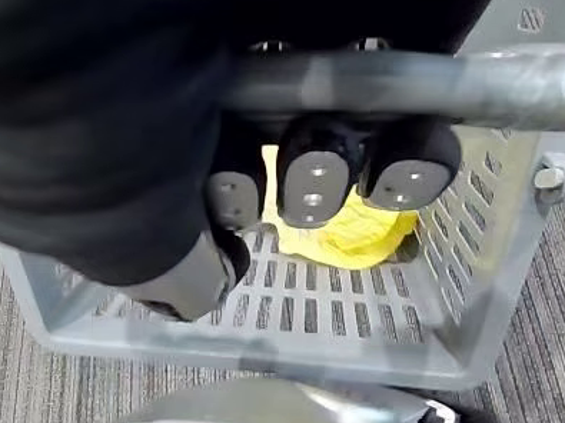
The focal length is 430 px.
nearer the camera? the grey basket at column 489, row 303 or pixel column 209, row 150
Tell me briefly.

Pixel column 209, row 150 sits closer.

nearer the camera? pixel column 208, row 247 or pixel column 153, row 153
Tell me briefly.

Pixel column 153, row 153 sits closer.

Based on this photo, what's the distance between the grey basket at column 489, row 303 and pixel column 497, row 83? Measure in millimeters. Tell me briefly.

That's roughly 197mm.

Would you say pixel column 93, row 205 sits under 80mm away from the camera? Answer yes or no.

Yes

What's the spatial distance between pixel column 388, row 43 and pixel column 209, row 150? Measure in millimeters. Tell me briefly.

About 35mm apart.

For this image, determine the depth of pixel column 107, row 195. Measure in millimeters. Tell me briefly.

About 62mm from the camera.

Estimate depth: pixel column 497, row 83. Measure in millimeters. Tell me briefly.

The depth is 75mm.

How far off is pixel column 388, row 43 from whoever took this picture? Measure in millimeters. Tell me briefly.

Estimated at 78mm.

